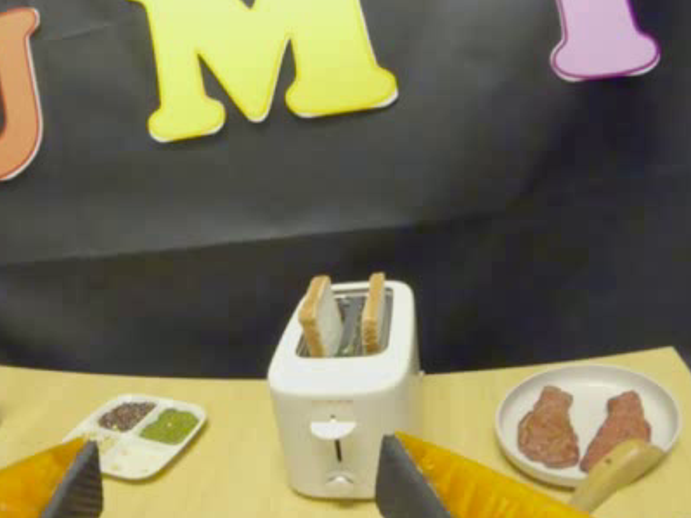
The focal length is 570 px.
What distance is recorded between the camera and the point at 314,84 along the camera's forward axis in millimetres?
714

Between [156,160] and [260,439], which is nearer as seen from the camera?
[260,439]

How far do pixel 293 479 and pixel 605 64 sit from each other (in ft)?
2.240

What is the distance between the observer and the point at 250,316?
80.4 centimetres

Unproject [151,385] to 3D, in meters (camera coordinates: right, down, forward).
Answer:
(-0.265, 0.205, 0.730)

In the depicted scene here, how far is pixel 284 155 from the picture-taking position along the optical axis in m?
0.740

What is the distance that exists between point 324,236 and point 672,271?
531 mm

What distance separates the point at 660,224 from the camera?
2.361 feet

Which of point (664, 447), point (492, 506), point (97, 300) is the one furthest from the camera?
point (97, 300)

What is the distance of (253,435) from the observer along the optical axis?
599 mm

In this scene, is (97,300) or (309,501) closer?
(309,501)

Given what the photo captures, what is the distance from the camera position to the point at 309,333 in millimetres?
501

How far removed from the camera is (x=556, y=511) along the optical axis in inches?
4.11

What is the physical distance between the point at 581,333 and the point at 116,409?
663mm

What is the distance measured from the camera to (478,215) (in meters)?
0.739

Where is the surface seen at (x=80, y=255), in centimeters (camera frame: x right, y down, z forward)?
(-40.6, -0.3, 79.2)

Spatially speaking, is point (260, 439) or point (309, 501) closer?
point (309, 501)

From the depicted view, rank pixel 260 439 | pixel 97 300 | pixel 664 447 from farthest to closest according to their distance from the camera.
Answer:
1. pixel 97 300
2. pixel 260 439
3. pixel 664 447

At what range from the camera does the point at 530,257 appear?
29.59 inches

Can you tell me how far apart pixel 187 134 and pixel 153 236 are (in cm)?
17.8

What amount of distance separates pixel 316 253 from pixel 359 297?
6.92 inches

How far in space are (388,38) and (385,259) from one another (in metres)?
0.336

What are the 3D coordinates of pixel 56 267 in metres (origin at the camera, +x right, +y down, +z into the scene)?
(-0.455, 0.020, 0.800)
